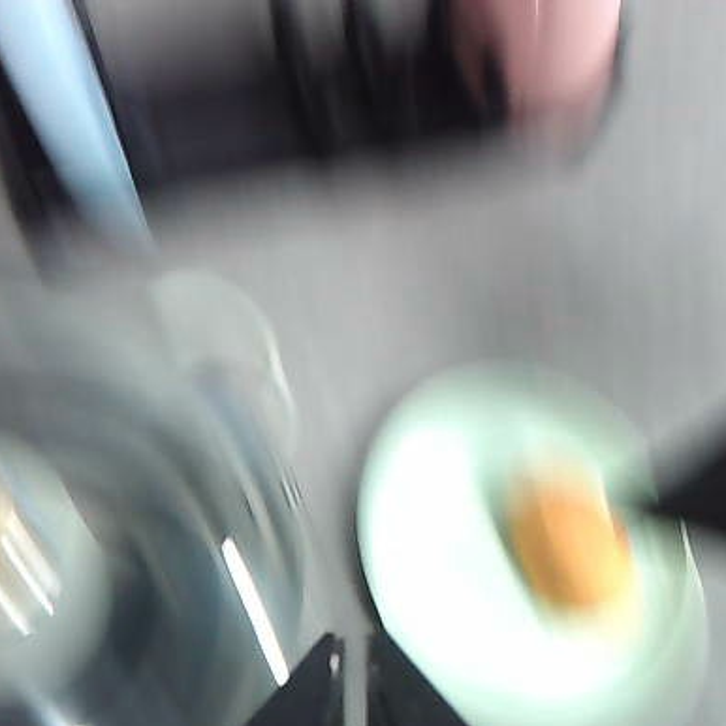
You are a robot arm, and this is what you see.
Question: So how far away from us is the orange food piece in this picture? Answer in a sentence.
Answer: The estimated depth of the orange food piece from the camera is 484mm.

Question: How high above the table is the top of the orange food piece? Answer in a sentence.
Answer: The top of the orange food piece is 53mm above the table.

